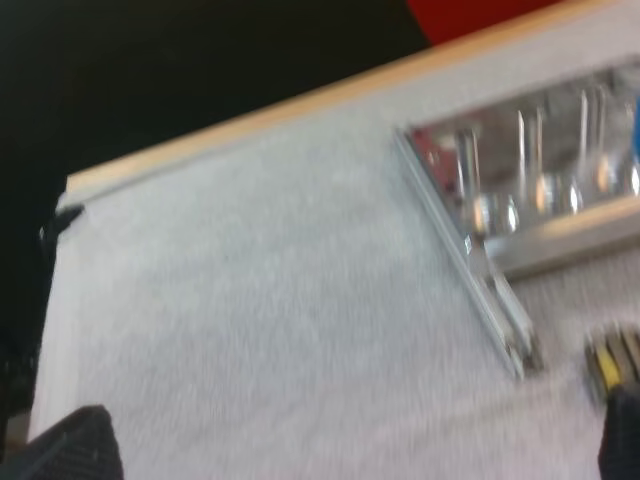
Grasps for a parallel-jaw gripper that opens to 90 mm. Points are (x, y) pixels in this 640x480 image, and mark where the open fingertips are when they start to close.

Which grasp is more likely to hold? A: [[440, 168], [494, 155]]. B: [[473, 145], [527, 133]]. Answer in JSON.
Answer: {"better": "A", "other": "misses"}

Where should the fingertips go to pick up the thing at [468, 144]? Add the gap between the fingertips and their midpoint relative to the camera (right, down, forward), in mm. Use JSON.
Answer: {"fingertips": [[432, 172], [504, 154]], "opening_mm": 60, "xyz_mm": [112, -72, 505]}

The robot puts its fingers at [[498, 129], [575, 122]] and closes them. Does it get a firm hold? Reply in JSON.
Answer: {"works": false, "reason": "finger_hits_object"}

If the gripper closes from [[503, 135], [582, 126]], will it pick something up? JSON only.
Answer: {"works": false, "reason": "finger_hits_object"}

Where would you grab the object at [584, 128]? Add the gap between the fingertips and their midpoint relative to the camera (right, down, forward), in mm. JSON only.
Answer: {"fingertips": [[550, 127], [632, 121]], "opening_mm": 62, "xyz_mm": [212, -104, 504]}

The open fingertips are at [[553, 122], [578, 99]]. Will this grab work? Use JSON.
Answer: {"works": false, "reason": "misses"}

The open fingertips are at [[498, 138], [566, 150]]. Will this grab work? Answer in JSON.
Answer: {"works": true}

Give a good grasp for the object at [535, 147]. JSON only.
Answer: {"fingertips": [[505, 148], [554, 143]]}

